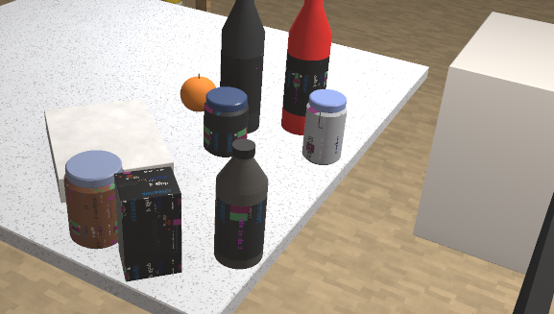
The bottle at (x=306, y=54) or the surface at (x=349, y=225), farther from camera?

surface at (x=349, y=225)

The jar at (x=225, y=120) or the box at (x=149, y=223), farther from camera?

jar

The surface at (x=47, y=271) or the surface at (x=64, y=162), farther from camera?

surface at (x=47, y=271)

Depth reading at the surface at (x=304, y=141) in cm? A rough figure will do. Digits only.

116

